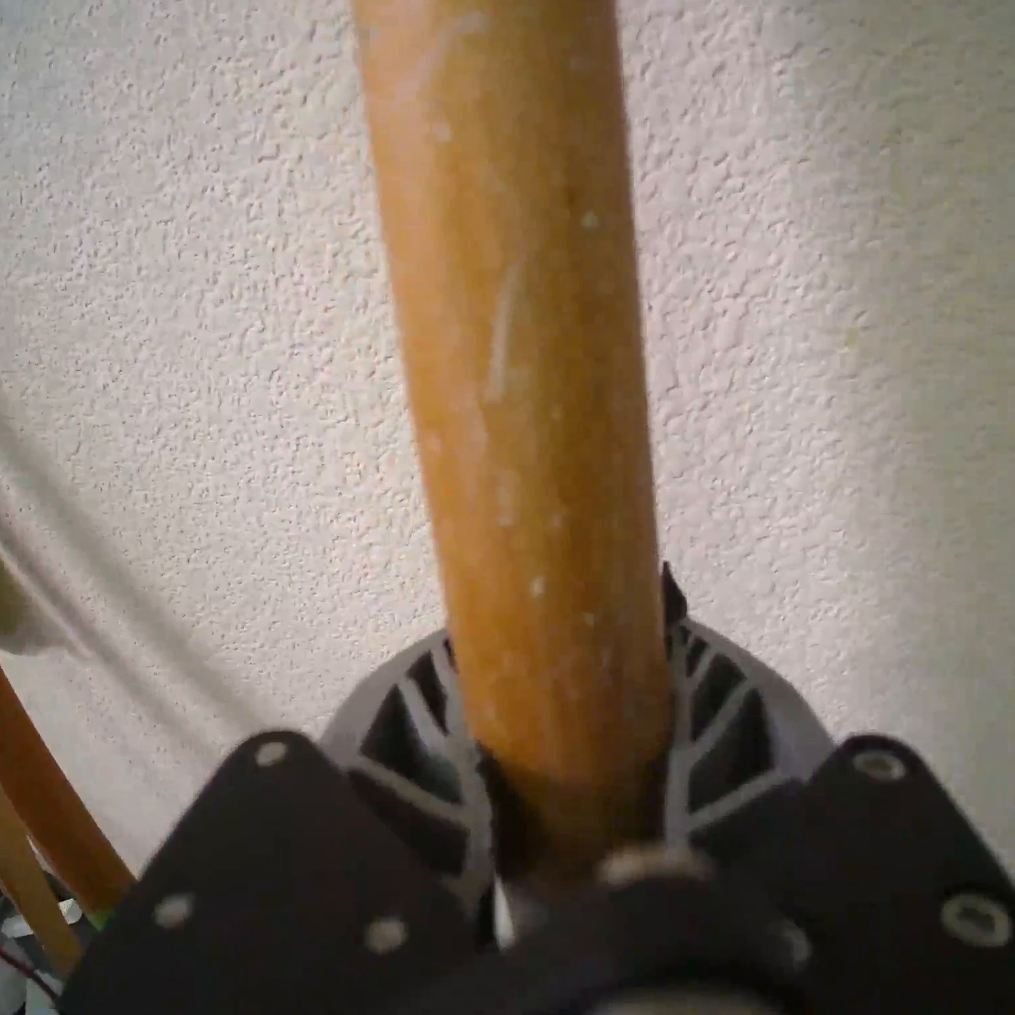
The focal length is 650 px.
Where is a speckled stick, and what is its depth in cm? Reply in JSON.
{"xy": [512, 265], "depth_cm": 6.7}
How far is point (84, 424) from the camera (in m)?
0.250
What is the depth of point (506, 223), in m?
0.065
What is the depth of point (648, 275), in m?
0.165
